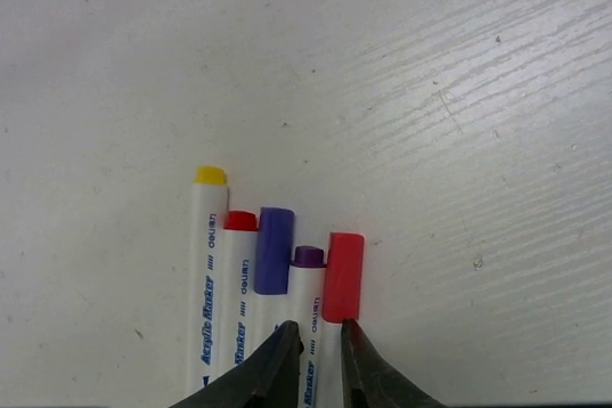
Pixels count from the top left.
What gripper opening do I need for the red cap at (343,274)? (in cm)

1.2 centimeters.

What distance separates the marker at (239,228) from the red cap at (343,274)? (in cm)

4.0 centimeters.

